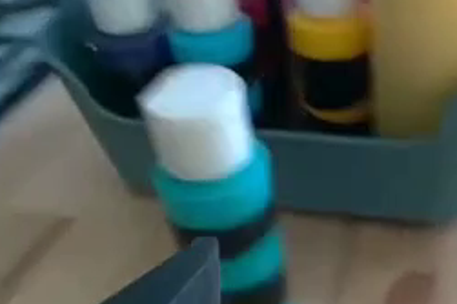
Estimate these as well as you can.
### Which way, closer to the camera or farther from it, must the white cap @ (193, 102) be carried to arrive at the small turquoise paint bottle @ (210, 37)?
Farther

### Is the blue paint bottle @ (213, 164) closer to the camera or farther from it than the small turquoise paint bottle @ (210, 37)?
Closer

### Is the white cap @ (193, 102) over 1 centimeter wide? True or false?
True

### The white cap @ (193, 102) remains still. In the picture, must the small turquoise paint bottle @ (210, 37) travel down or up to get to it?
Down

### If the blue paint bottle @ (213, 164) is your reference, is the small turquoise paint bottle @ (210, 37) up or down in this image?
Up

